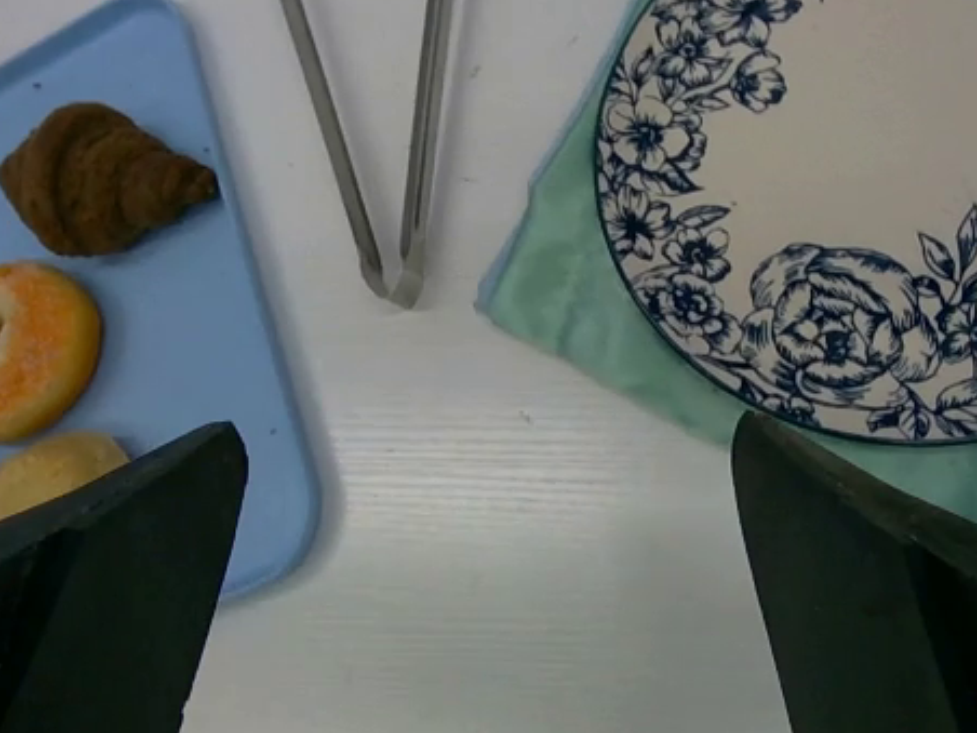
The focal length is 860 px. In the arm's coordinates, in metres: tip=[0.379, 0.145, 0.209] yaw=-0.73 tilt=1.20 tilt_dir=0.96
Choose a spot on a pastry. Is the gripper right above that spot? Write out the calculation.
Pastry: at (1, 355)
Spot straight below the gripper: (649, 522)
Error right in the picture ≈ -0.268 m
Error up in the picture ≈ 0.076 m
Picture right, in the arm's axes = (cos(yaw), sin(yaw)) = (cos(-0.73), sin(-0.73)) = (0.745, -0.667)
Picture up, in the arm's axes = (-sin(yaw), cos(yaw)) = (0.667, 0.745)
Move = error right · picture right + error up · picture up = -0.268 · (0.745, -0.667) + 0.076 · (0.667, 0.745) = (-0.149, 0.235) m
New position = tip + move = (0.379, 0.145) + (-0.149, 0.235) = (0.230, 0.380) m
Distance to move = √((-0.149)² + 0.235²) = 0.278 m
Lined up (within 0.02 m)? 0.278 ≥ 0.02, so no
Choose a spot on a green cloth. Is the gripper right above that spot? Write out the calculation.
Green cloth: at (552, 290)
Spot straight below the gripper: (649, 522)
Error right in the picture ≈ -0.029 m
Error up in the picture ≈ 0.087 m
Picture right, in the arm's axes = (cos(yaw), sin(yaw)) = (cos(-0.73), sin(-0.73)) = (0.745, -0.667)
Picture up, in the arm's axes = (-sin(yaw), cos(yaw)) = (0.667, 0.745)
Move = error right · picture right + error up · picture up = -0.029 · (0.745, -0.667) + 0.087 · (0.667, 0.745) = (0.036, 0.084) m
New position = tip + move = (0.379, 0.145) + (0.036, 0.084) = (0.415, 0.229) m
Distance to move = √(0.036² + 0.084²) = 0.091 m
Lined up (within 0.02 m)? 0.091 ≥ 0.02, so no
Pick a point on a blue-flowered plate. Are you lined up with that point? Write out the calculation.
Blue-flowered plate: at (898, 171)
Spot straight below the gripper: (649, 522)
Error right in the picture ≈ 0.100 m
Error up in the picture ≈ 0.118 m
Picture right, in the arm's axes = (cos(yaw), sin(yaw)) = (cos(-0.73), sin(-0.73)) = (0.745, -0.667)
Picture up, in the arm's axes = (-sin(yaw), cos(yaw)) = (0.667, 0.745)
Move = error right · picture right + error up · picture up = 0.100 · (0.745, -0.667) + 0.118 · (0.667, 0.745) = (0.153, 0.021) m
New position = tip + move = (0.379, 0.145) + (0.153, 0.021) = (0.532, 0.166) m
Distance to move = √(0.153² + 0.021²) = 0.154 m
Lined up (within 0.02 m)? 0.154 ≥ 0.02, so no
